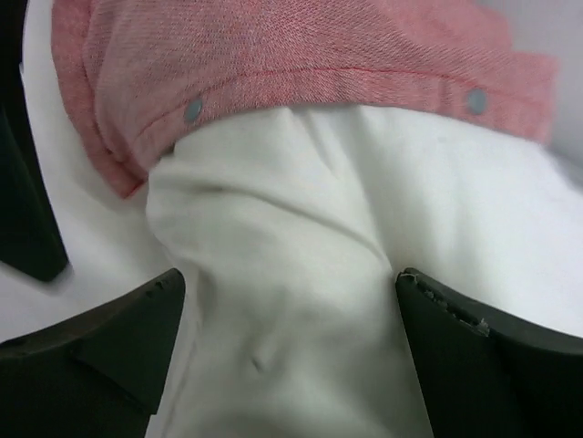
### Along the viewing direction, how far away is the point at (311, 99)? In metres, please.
0.145 metres.

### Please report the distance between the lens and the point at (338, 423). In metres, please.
0.122 metres.

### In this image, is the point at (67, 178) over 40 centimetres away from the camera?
No.

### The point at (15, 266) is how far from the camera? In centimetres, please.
14.3 centimetres.

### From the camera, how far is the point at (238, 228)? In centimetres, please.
14.4 centimetres.

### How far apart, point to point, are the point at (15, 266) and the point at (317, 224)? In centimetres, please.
12.3 centimetres.

